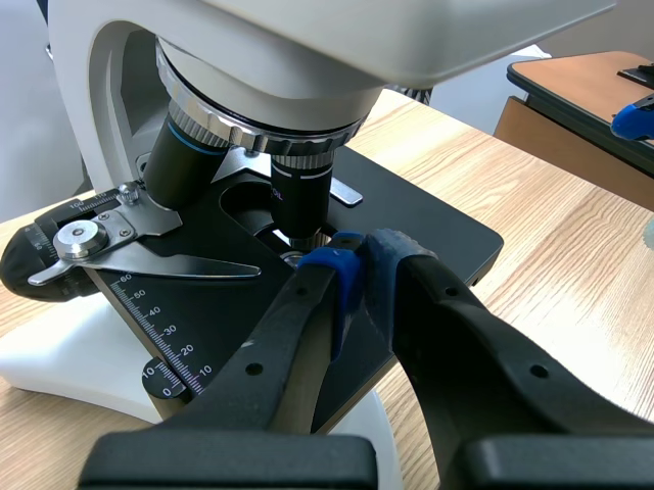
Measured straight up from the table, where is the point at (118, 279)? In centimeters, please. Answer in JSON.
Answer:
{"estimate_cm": 18.4}
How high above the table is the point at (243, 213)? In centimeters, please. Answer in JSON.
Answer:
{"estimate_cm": 17.3}
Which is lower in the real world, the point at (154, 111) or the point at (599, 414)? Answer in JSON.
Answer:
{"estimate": "point at (154, 111)"}
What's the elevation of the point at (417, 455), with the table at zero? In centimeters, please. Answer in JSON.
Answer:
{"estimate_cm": 0.0}
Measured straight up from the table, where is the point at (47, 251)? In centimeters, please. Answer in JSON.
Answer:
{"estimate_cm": 14.2}
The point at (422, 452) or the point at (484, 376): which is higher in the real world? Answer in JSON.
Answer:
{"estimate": "point at (484, 376)"}
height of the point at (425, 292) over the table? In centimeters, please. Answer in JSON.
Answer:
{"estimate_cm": 22.7}
